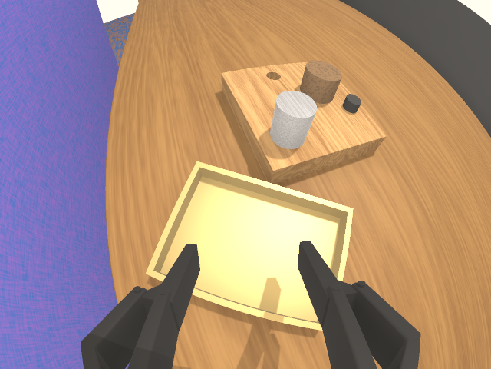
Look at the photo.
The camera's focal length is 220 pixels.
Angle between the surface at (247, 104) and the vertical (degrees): 90
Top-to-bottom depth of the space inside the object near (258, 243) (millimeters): 20
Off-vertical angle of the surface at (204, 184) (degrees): 90
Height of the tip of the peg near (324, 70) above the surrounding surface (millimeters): 40
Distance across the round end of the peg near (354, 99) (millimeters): 24
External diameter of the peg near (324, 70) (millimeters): 52
